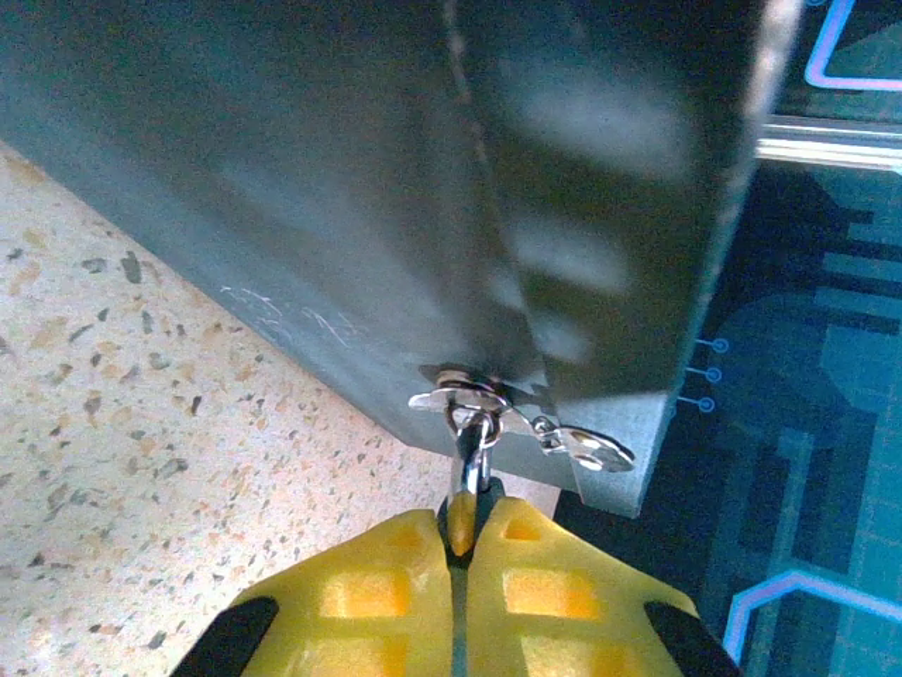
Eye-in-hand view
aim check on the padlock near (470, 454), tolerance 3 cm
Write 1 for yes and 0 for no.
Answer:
1
